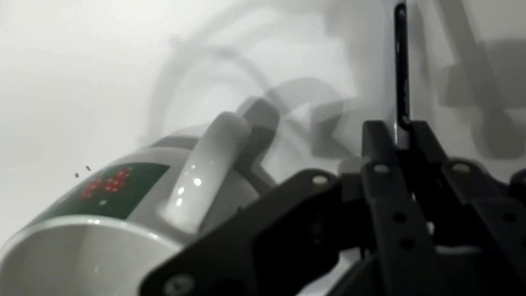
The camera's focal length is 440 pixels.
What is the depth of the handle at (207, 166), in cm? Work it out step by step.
Real size ≈ 5.4 cm
Endpoints: (175, 227), (236, 113)
Size in pixels = √((236 − 175)² + (227 − 113)²) = 129 px
Depth = focal length × real size / size in pixels = 440 × 5.4 / 129 = 18.4 cm
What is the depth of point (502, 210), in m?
0.10
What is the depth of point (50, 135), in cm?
26.1
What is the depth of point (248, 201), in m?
0.22
